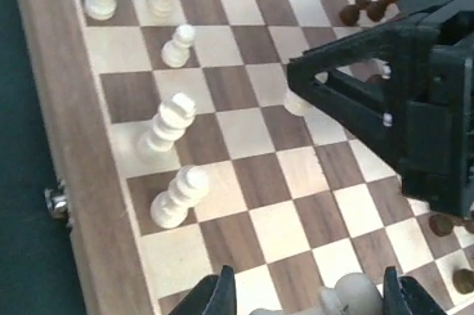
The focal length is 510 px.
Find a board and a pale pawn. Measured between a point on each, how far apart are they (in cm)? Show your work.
Board: pixel (303, 208), depth ≈ 29.5 cm
Pale pawn: pixel (189, 185), depth ≈ 21.7 cm
Offset across the image ≈ 5.3 cm
Depth offset = 29.5 − 21.7 = 7.8 cm
Total distance = √(offset across the image² + depth offset²) = √(5.3² + 7.8²) = 9.4 cm
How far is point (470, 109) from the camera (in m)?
0.168
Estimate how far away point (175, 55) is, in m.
0.288
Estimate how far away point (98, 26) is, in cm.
28.2
